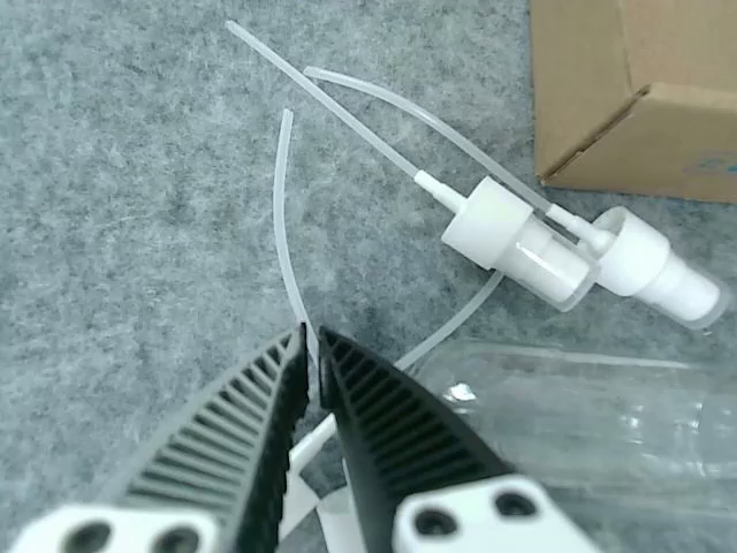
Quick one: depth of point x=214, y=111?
18.2 centimeters
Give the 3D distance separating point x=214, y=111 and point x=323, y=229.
5.7 centimeters
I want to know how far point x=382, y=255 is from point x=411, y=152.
3.8 centimeters
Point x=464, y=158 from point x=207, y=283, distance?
10.0 centimeters
